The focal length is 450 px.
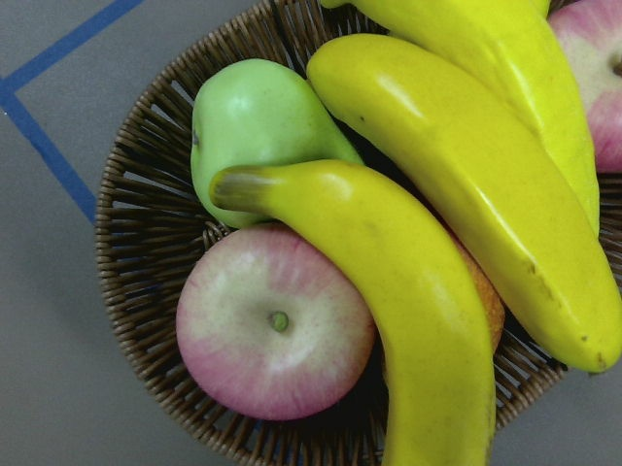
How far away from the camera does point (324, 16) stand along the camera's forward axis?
23.7 cm

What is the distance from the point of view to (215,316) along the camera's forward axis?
168mm

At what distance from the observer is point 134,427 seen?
23.7cm

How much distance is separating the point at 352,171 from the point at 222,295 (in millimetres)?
67

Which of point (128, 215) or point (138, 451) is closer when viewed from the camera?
point (128, 215)

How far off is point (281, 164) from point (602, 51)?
14.3 cm

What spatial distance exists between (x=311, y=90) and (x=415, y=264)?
0.297 feet

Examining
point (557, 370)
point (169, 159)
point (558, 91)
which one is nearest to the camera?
point (558, 91)

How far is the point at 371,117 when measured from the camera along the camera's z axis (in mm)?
169

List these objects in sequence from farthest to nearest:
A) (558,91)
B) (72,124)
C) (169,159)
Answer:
(72,124) → (169,159) → (558,91)

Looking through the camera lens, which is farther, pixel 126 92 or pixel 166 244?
pixel 126 92

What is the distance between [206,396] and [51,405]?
0.093 metres

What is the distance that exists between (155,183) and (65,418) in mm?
133

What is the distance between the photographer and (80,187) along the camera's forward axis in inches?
9.81

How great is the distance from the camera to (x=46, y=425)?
23.4 centimetres

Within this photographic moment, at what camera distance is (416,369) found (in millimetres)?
154

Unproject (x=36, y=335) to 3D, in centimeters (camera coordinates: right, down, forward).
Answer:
(-14.7, 5.6, 23.9)

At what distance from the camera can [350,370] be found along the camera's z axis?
17.0 centimetres

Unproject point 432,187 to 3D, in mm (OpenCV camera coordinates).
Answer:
(45, -16, 165)

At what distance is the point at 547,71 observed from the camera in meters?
0.162

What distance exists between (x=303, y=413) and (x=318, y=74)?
13.5cm

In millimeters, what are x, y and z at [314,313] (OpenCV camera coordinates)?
(1, 31, 168)

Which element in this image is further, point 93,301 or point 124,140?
point 93,301
